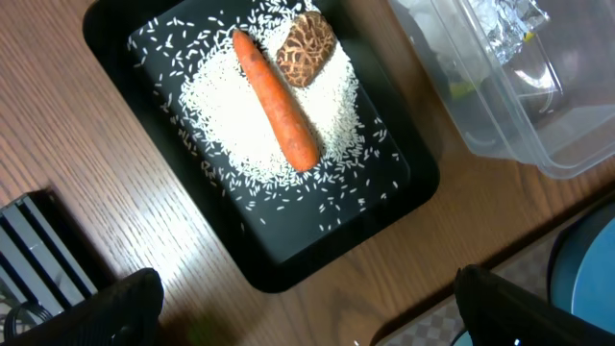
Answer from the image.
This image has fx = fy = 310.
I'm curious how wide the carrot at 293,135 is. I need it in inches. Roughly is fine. approximately 1 inch
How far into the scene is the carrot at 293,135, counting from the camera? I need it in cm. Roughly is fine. approximately 26 centimeters
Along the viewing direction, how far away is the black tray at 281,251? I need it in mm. approximately 298 millimeters
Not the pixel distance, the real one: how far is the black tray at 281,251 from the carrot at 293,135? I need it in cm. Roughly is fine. approximately 11 centimeters
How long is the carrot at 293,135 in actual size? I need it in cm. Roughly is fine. approximately 13 centimeters
